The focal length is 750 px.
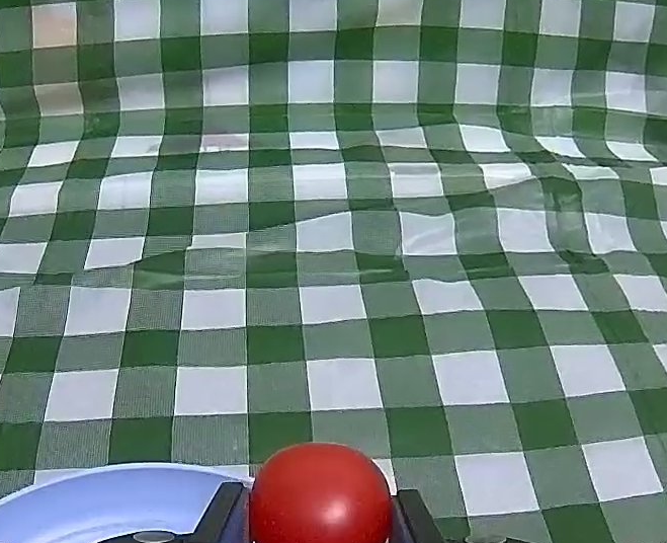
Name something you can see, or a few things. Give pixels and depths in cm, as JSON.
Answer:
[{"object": "red tomato", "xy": [321, 512], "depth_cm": 12.3}]

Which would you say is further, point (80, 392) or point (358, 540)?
point (80, 392)

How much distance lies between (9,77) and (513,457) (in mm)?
433

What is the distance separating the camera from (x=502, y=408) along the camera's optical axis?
34.9 cm

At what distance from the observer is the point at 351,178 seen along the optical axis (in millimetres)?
488

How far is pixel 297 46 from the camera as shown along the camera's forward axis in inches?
20.92

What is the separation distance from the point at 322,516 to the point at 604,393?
271 mm

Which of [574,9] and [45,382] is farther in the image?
[574,9]

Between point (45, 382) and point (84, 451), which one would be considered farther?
point (45, 382)

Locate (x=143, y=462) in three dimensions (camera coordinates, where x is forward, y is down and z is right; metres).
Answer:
(0.283, 0.074, -0.075)

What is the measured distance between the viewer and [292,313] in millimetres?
394

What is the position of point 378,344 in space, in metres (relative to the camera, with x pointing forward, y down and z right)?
(0.377, 0.037, 0.022)

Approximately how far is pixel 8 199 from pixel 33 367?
165 millimetres

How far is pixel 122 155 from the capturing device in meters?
0.510

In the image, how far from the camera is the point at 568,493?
313mm

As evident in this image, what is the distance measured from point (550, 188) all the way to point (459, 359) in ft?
0.543

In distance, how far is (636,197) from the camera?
1.590 feet

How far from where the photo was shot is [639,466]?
32.3cm
